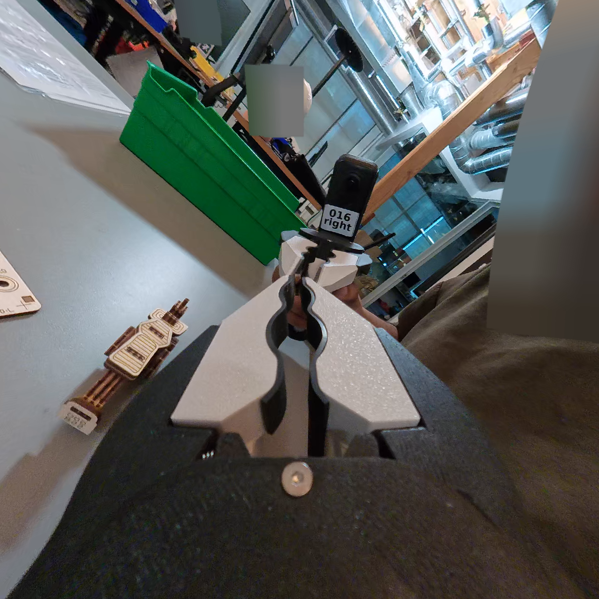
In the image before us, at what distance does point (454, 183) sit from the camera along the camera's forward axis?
4296mm

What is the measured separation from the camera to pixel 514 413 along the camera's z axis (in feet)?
0.685

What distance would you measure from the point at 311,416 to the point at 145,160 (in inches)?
15.75

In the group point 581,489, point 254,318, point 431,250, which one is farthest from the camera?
point 431,250

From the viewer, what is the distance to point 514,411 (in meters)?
0.209

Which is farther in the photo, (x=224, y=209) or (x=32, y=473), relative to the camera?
(x=224, y=209)

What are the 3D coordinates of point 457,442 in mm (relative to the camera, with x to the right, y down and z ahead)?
(37, 33, 59)

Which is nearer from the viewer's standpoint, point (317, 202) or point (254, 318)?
point (254, 318)

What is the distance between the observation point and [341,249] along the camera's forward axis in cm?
26.1

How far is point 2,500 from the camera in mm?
97

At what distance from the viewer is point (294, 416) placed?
0.255 metres

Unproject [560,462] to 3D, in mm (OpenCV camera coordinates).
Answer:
(177, 111, 173)

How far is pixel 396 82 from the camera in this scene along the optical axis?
4187mm

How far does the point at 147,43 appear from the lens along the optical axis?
8.629 ft

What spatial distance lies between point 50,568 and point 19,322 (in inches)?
5.77

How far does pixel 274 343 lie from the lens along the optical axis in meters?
0.093

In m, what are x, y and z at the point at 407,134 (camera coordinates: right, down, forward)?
(1.736, -2.632, 4.169)

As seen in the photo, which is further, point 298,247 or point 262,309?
point 298,247

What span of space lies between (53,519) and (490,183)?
16.178ft

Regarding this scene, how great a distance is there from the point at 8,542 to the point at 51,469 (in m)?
0.024

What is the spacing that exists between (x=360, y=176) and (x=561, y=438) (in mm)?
267

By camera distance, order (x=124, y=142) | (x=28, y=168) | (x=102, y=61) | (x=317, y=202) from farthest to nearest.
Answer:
(x=102, y=61) → (x=317, y=202) → (x=124, y=142) → (x=28, y=168)

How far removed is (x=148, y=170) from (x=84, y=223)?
193 mm
